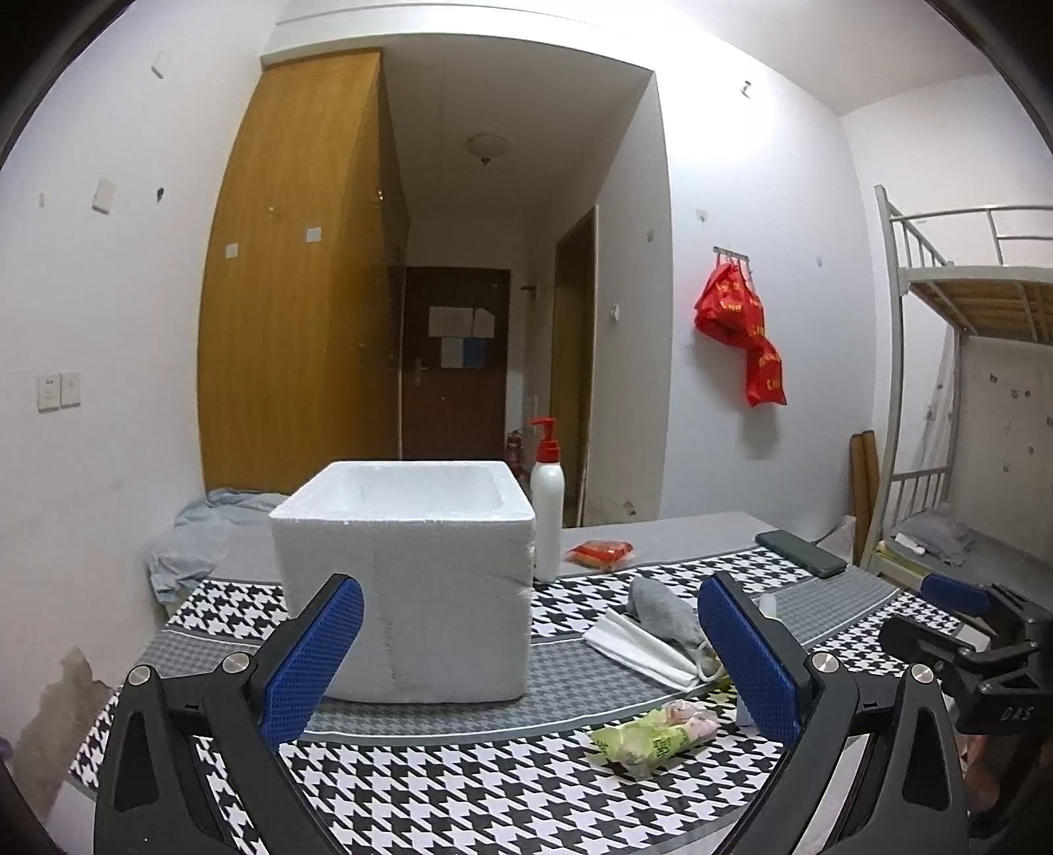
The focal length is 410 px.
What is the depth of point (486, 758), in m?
0.224
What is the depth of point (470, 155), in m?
2.253
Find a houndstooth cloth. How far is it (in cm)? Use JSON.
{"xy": [460, 795], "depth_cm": 18.9}
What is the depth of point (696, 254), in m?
1.386
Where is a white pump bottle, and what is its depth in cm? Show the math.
Location: (545, 519)
Edge pixels: (547, 416), (547, 582)
Size in the image = 582 - 416 = 166 px
Physical size: about 20.2 cm
Distance = focal length * physical size / size in the image = 410 * 20.2 / 166 = 49.9 cm
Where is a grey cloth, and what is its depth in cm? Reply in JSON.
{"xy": [661, 615], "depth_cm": 35.1}
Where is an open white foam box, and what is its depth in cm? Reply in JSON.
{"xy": [401, 579], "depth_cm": 24.3}
